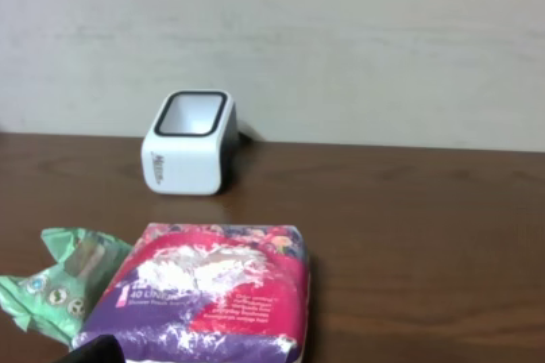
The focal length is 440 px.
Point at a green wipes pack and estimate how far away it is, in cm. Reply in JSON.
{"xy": [47, 300], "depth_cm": 29.0}
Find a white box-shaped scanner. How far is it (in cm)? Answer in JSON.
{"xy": [192, 141], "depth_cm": 46.8}
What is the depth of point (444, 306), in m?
0.34
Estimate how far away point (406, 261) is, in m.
0.39
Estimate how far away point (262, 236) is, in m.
0.33
